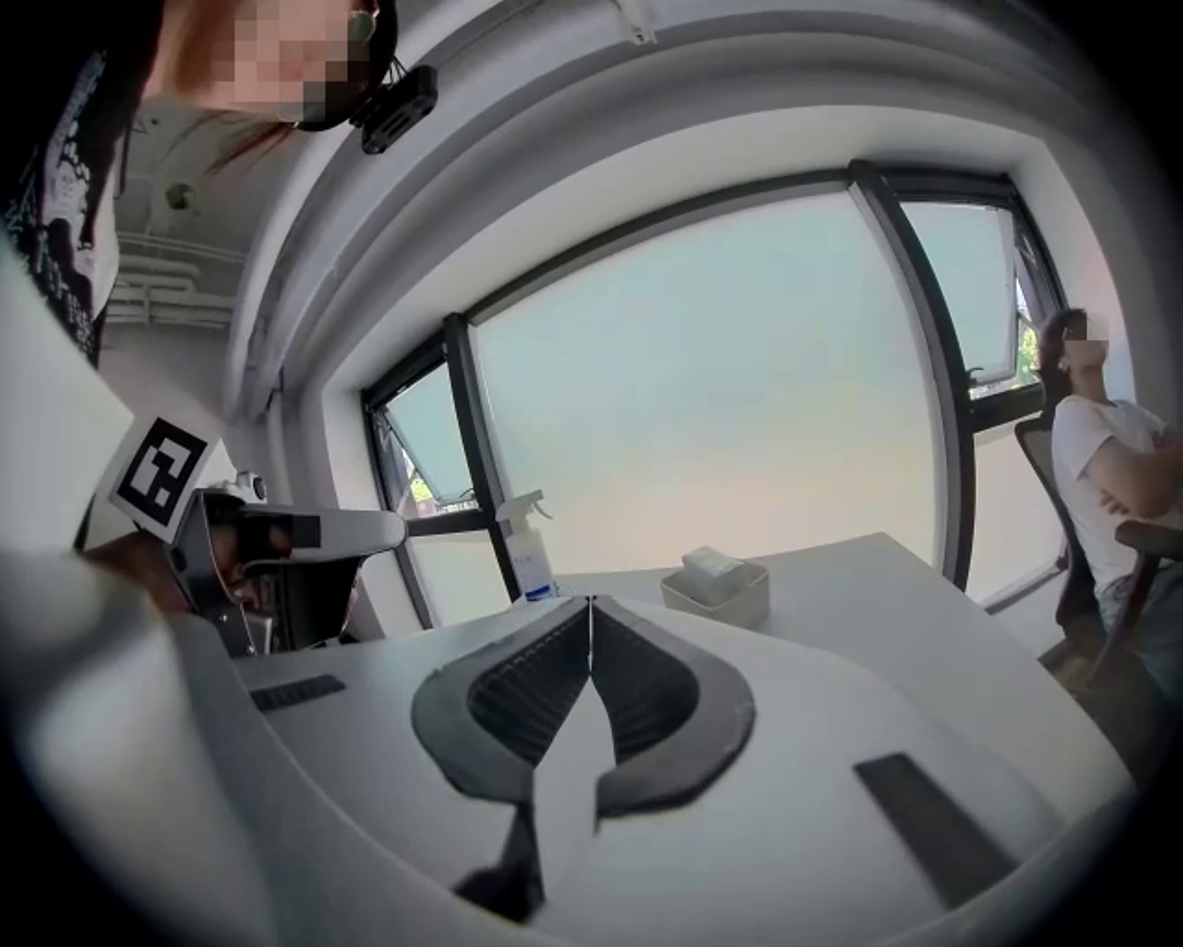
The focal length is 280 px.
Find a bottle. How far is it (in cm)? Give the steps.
Pixel: (531, 566)
Endpoints: (517, 499), (540, 598)
Size in the image = √((540 − 517)² + (598 − 499)²) = 102 px
True size ≈ 17.6 cm
Depth = focal length × true size / size in the image = 280 × 17.6 / 102 = 48.3 cm
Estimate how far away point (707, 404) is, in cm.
82.1
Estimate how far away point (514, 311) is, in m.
1.044
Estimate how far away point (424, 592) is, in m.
1.548
